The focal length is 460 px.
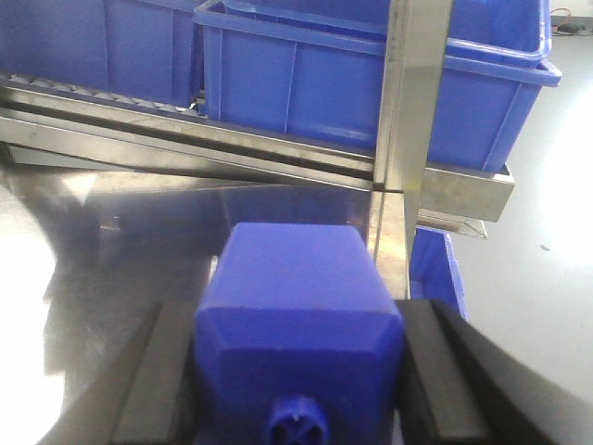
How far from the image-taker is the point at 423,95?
55.8 centimetres

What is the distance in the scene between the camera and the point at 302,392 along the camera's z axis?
93 millimetres

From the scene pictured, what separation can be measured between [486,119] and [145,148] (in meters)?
0.473

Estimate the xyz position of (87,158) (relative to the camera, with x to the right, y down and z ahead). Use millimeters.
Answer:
(-301, -72, 667)

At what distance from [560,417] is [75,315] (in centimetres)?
43.7

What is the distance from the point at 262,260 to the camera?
11.8 cm

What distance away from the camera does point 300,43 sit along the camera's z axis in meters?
0.610

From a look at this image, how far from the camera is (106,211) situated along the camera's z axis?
0.574 m

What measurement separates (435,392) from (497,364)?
0.012 m

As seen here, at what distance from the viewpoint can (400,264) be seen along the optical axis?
0.491 metres

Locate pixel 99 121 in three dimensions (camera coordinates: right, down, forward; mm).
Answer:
(-290, -127, 683)

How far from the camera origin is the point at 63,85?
735mm

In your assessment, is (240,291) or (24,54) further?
(24,54)

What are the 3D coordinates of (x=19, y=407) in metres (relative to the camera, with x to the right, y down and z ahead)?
(-0.209, 0.151, 0.349)

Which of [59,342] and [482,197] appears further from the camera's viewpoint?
[482,197]

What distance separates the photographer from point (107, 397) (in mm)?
81

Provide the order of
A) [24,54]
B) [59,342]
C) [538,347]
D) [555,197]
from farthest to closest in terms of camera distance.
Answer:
[555,197] → [538,347] → [24,54] → [59,342]

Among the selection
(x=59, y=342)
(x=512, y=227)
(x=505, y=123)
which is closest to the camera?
(x=59, y=342)

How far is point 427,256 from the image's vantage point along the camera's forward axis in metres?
1.194

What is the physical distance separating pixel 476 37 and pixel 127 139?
61.6 centimetres

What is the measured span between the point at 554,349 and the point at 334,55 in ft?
3.589

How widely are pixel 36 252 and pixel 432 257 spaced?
938 millimetres
